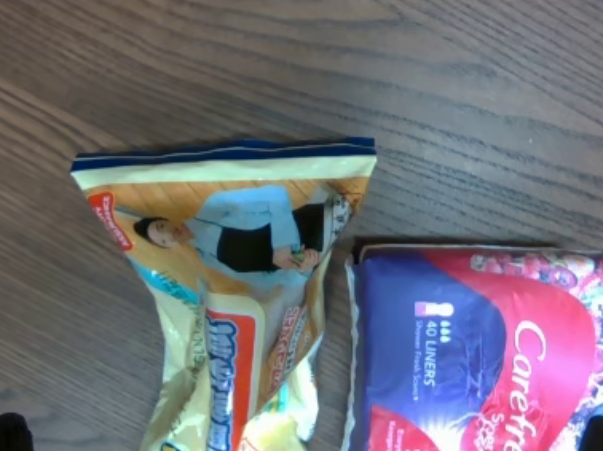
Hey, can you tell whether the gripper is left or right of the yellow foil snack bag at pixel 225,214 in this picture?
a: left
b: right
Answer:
b
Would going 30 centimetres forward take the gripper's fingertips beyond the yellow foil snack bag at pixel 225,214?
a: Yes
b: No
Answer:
a
